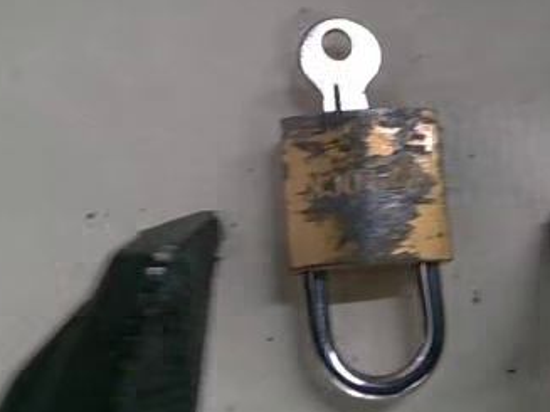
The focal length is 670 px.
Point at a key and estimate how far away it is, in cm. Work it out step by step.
Pixel: (338, 64)
Endpoints: (300, 65), (380, 65)
Apparent size = 380 - 300 = 80 px
Real size ≈ 1.2 cm
Distance = focal length × real size / apparent size = 670 × 1.2 / 80 = 10.1 cm
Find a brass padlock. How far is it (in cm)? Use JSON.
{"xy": [364, 212], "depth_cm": 9.1}
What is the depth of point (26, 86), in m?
0.106
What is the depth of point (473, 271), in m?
0.100
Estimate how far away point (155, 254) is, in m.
0.088
